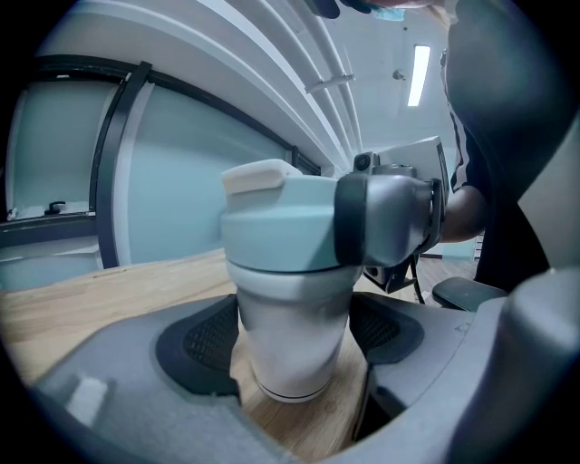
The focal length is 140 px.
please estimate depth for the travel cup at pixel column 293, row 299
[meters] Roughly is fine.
0.05

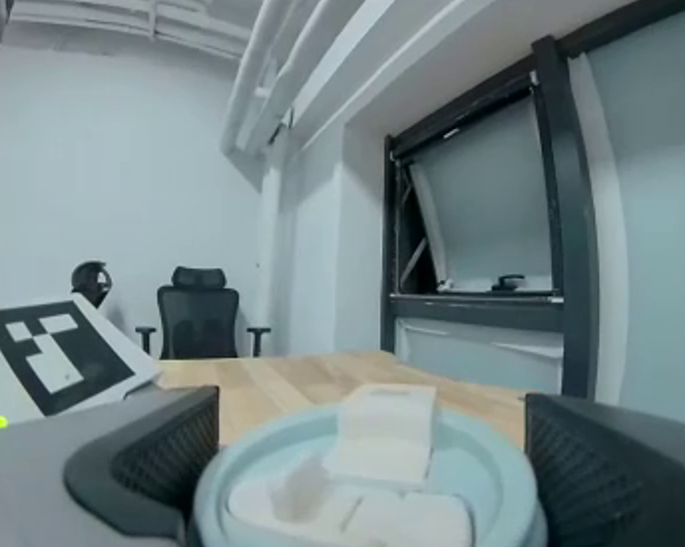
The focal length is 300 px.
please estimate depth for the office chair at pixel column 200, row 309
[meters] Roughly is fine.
1.89

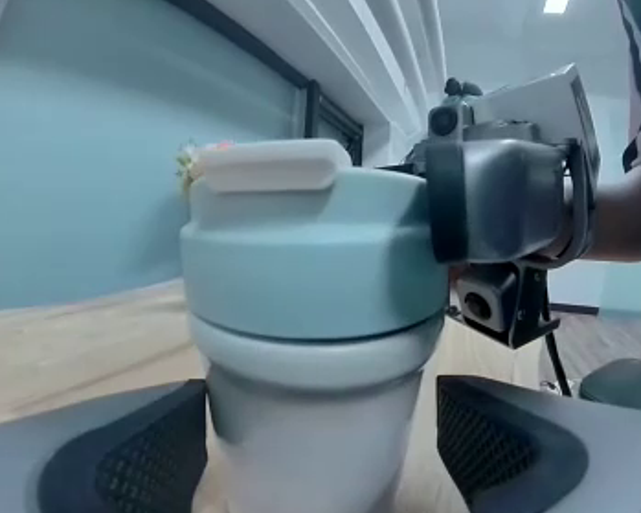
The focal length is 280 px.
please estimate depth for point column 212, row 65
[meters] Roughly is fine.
1.01

